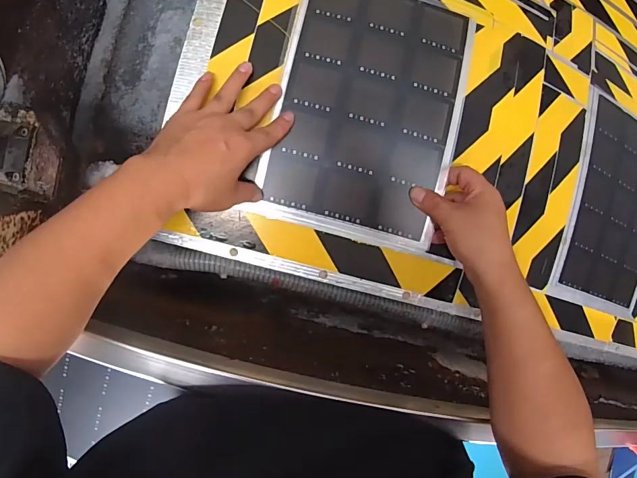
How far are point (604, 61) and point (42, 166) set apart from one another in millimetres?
709

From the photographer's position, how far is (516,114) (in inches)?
17.34

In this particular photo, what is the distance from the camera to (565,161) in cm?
45.7

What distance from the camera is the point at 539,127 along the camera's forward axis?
44.6 centimetres

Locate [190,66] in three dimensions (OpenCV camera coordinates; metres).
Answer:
(-0.129, -0.183, 0.395)

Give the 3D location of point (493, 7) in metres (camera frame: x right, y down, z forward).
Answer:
(0.221, -0.277, 0.418)

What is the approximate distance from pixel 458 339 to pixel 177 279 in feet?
1.529

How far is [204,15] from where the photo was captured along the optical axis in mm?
389

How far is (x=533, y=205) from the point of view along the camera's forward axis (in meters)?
0.458

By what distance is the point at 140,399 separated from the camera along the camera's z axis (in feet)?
1.338

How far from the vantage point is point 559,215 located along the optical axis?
0.465 meters

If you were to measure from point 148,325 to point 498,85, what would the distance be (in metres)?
0.490

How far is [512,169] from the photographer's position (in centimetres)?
45.2

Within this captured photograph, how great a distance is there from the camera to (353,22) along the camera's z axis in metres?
0.406

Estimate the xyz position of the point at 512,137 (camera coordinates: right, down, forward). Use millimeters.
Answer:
(231, -119, 444)

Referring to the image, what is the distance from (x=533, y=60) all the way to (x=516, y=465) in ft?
1.469

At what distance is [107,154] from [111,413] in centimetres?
40.0
